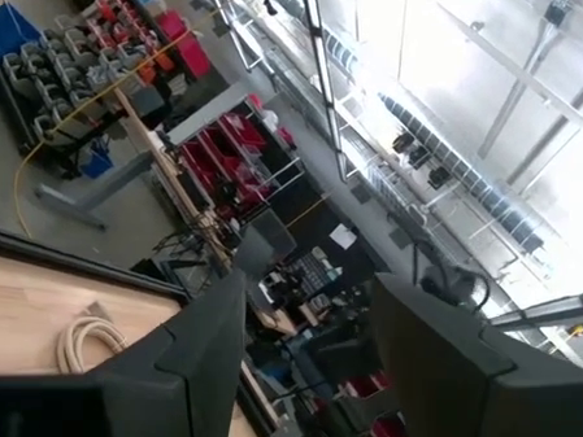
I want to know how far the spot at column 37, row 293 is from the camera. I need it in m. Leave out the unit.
0.43
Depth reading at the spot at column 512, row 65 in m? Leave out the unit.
2.63
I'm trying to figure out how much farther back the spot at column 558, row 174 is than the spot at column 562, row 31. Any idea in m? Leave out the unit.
0.67
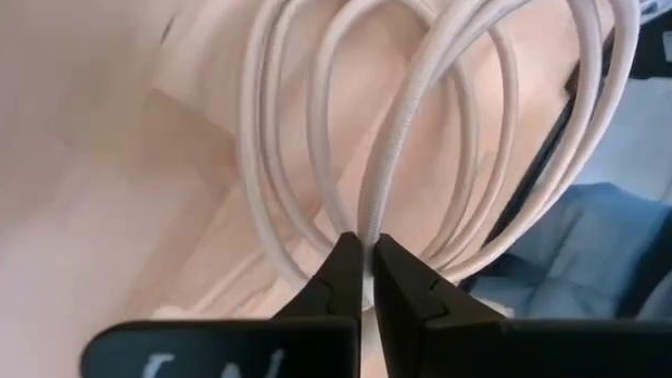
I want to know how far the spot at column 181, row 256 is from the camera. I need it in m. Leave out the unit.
0.15
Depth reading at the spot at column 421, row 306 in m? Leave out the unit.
0.06
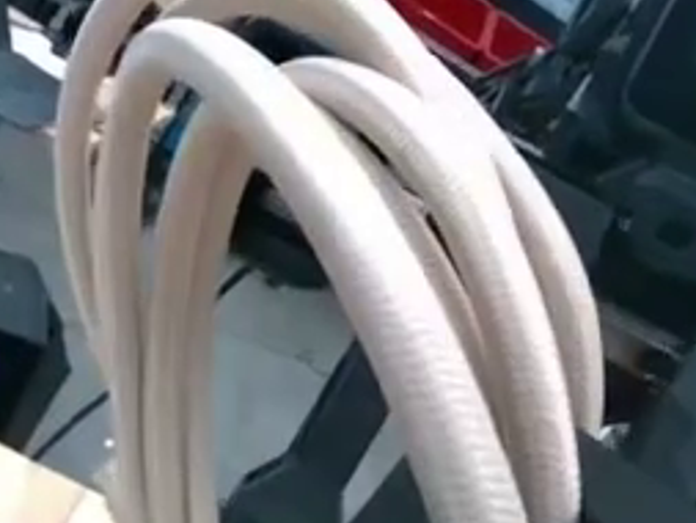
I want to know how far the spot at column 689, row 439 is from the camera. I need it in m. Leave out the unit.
0.14
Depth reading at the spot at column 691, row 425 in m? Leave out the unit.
0.14
